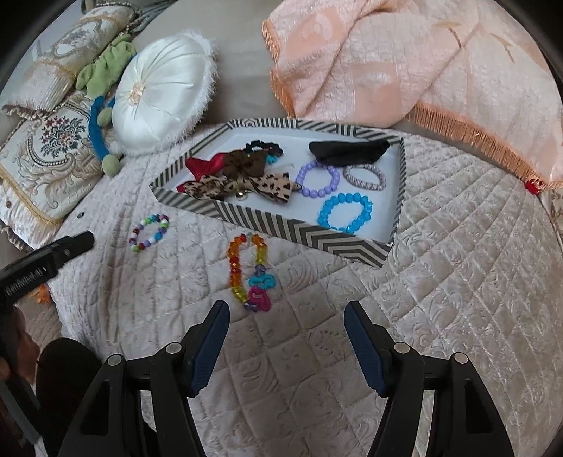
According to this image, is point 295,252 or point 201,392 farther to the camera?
point 295,252

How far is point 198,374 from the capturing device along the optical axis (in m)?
0.067

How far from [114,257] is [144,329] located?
0.459ft

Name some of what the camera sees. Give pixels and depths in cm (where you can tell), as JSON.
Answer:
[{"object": "black fabric pouch", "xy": [348, 149], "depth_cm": 25.7}, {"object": "blue bead bracelet", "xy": [345, 213]}, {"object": "quilted beige bedspread", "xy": [457, 246], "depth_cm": 18.7}, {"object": "leopard-print bow", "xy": [242, 186], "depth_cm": 26.1}, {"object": "shallow black-and-white striped cardboard tray", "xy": [282, 225], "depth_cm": 20.1}, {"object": "grey woven band", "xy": [364, 176]}]

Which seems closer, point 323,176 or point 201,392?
point 201,392

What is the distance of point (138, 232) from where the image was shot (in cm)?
26.9

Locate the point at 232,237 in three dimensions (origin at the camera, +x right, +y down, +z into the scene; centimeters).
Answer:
(-5.6, -1.3, 23.5)

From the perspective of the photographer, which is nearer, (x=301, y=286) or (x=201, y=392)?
(x=201, y=392)

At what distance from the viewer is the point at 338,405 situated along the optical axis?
0.398 feet

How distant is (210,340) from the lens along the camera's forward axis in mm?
84

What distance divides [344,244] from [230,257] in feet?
0.359

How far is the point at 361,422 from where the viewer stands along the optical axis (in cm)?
11.0

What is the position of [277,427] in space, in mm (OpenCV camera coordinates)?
(-4, 128, 118)

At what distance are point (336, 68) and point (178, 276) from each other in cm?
47.2

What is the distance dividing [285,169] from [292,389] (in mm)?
269

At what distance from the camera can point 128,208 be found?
0.313 m

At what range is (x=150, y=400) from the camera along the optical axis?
13.8 cm

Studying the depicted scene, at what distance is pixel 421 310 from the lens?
0.508ft
